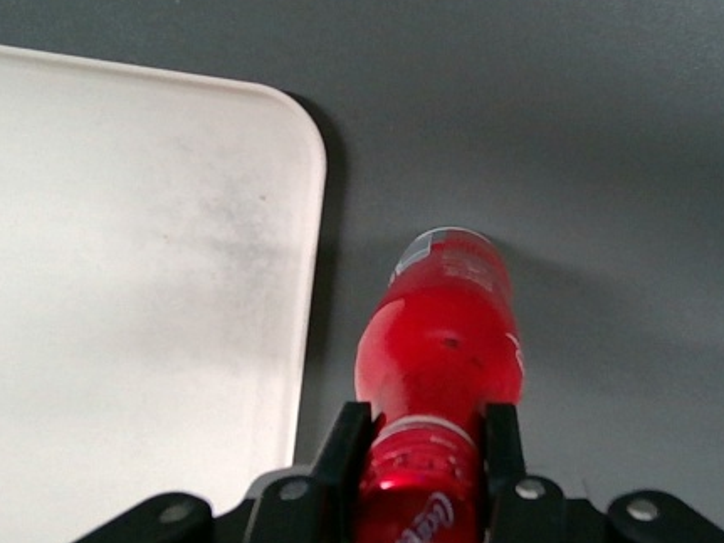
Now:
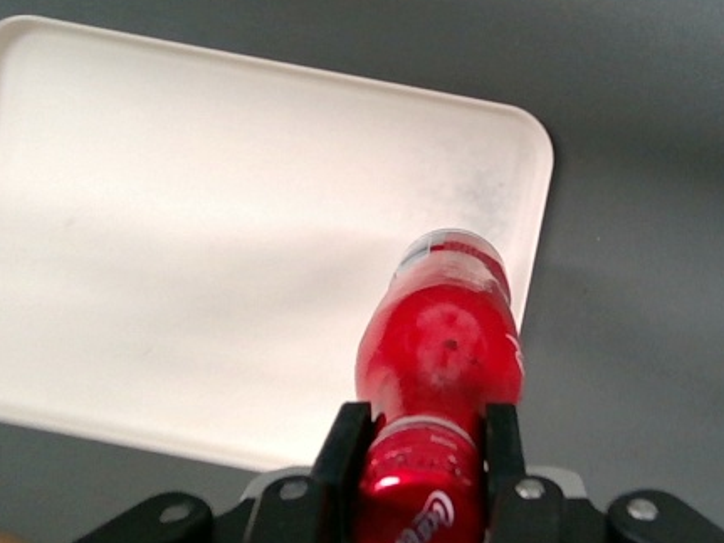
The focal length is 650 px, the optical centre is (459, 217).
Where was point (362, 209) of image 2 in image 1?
[75, 239]
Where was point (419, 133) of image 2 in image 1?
[140, 129]
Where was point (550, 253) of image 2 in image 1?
[341, 287]
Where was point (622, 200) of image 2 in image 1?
[437, 210]
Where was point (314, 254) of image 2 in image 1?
[20, 303]
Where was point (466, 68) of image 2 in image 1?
[197, 30]
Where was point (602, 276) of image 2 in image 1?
hidden
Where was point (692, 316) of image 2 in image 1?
[547, 365]
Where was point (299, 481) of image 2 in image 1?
on the gripper
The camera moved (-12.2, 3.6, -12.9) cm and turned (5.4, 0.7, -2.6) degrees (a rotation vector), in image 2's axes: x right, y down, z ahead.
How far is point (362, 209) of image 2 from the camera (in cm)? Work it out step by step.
Match in image 1: (75, 239)
Lens distortion: small
Corrected for the turn = (75, 239) rotated by (-5.4, -0.7, 2.6) degrees = (60, 283)
Shift in x = 60 - 362 = -302 px
Pixels from centre = 60 - 459 = -399 px
Depth = (focal length * move right - pixels from centre * move ahead) / shift = (650 * (-12.2) - (-399) * (-12.9)) / (-302) = (-7930 - 5147.1) / (-302) = -13077.1 / (-302) = 43.3 cm
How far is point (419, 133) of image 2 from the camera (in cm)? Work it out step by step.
Match in image 1: (140, 129)
Lens distortion: small
Corrected for the turn = (140, 129) rotated by (-5.4, -0.7, 2.6) degrees = (136, 176)
Shift in x = 136 - 419 = -283 px
Pixels from centre = 136 - 459 = -323 px
Depth = (focal length * move right - pixels from centre * move ahead) / shift = (650 * (-12.2) - (-323) * (-12.9)) / (-283) = (-7930 - 4166.7) / (-283) = -12096.7 / (-283) = 42.7 cm
